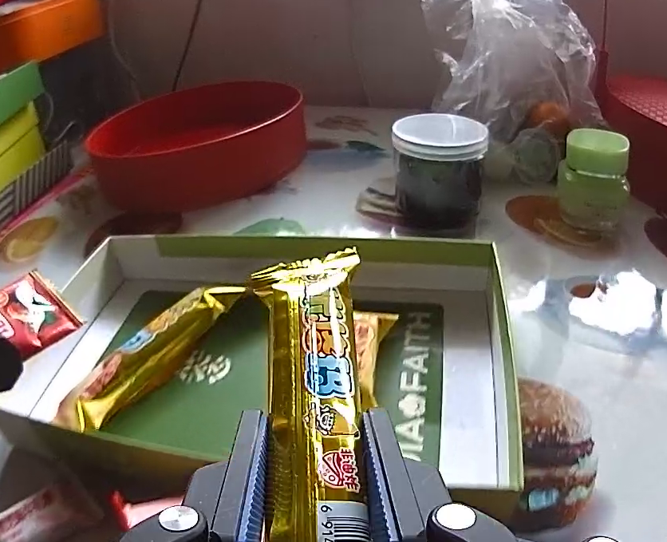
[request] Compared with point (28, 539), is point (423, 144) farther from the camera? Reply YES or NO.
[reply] YES.
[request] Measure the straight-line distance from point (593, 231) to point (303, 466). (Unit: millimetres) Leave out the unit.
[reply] 306
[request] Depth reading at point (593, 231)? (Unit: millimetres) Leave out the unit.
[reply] 325
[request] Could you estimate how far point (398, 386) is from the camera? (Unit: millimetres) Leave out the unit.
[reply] 229
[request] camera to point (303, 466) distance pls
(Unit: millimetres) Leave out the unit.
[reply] 102
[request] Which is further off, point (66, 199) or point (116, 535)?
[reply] point (66, 199)
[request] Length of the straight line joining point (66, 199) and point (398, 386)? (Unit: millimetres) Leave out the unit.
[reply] 392
